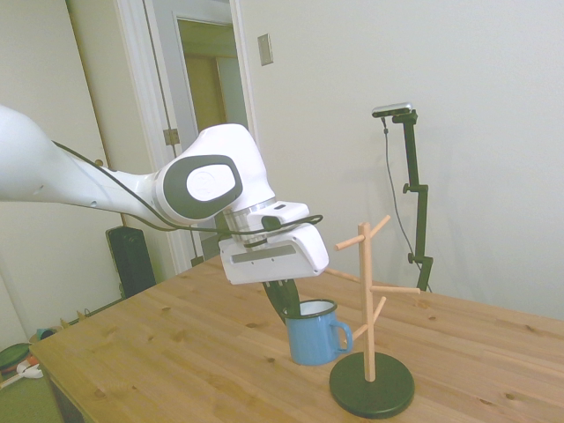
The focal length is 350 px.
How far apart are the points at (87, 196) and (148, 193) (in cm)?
7.9
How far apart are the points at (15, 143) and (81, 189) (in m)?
0.131
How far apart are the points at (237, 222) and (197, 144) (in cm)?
12.6
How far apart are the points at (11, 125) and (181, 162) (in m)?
0.177
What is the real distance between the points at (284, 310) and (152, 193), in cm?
27.5
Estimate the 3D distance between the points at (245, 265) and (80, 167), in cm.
28.1
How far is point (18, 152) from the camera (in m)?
0.352
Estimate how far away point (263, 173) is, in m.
0.533
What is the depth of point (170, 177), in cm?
44.5
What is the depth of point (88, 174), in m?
0.483
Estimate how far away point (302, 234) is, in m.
0.489
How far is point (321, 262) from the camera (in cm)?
49.6
